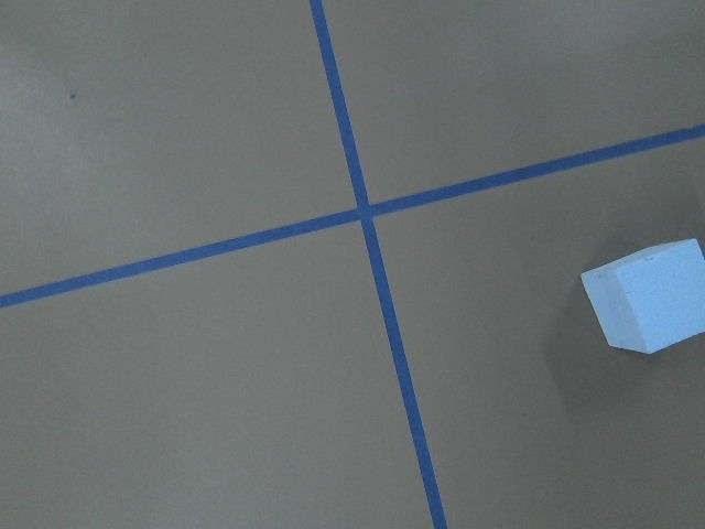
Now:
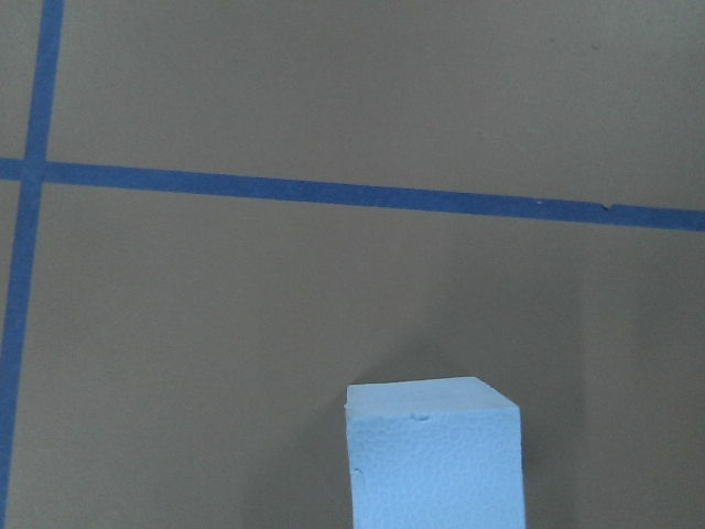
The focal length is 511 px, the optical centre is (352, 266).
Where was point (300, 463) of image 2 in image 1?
[566, 325]
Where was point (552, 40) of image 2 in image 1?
[628, 46]
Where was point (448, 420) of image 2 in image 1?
[664, 255]
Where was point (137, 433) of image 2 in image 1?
[471, 336]
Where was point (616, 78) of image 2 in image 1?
[671, 55]
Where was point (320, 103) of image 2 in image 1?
[509, 124]
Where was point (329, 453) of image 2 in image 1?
[581, 314]
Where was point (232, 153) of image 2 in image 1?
[471, 167]
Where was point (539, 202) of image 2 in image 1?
[651, 139]
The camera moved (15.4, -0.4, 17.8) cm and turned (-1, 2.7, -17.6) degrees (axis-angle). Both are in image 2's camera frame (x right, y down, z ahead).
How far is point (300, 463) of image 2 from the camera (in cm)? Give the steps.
Same point in image 1: (566, 325)
Lens distortion: small
Without the rotation = (566, 325) rotated by (1, -2.7, 17.6) degrees = (512, 372)
Parallax in x = 512 − 300 = 212 px
Pixels from centre = 512 − 352 = 160 px
Depth = (focal length × move right − pixels from centre × move ahead) ÷ parallax = (511 × 15.4 − 160 × 17.8) ÷ 212 = (7869.4 − 2848) ÷ 212 = 5021.4 ÷ 212 = 23.7 cm
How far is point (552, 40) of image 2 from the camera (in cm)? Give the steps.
Same point in image 1: (628, 46)
Lens distortion: small
Without the rotation = (628, 46) rotated by (1, -2.7, 17.6) degrees = (653, 130)
Parallax in x = 653 − 552 = 101 px
Pixels from centre = 653 − 352 = 301 px
Depth = (focal length × move right − pixels from centre × move ahead) ÷ parallax = (511 × 15.4 − 301 × 17.8) ÷ 101 = (7869.4 − 5357.8) ÷ 101 = 2511.6 ÷ 101 = 24.9 cm
